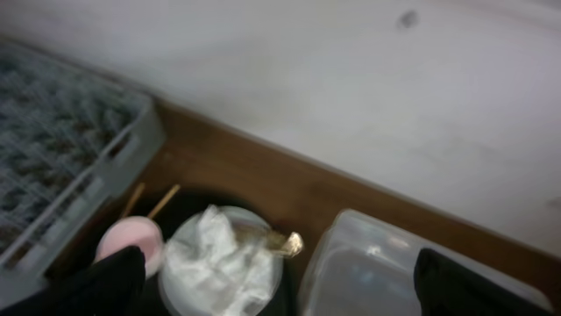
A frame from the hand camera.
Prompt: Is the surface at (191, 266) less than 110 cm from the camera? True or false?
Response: True

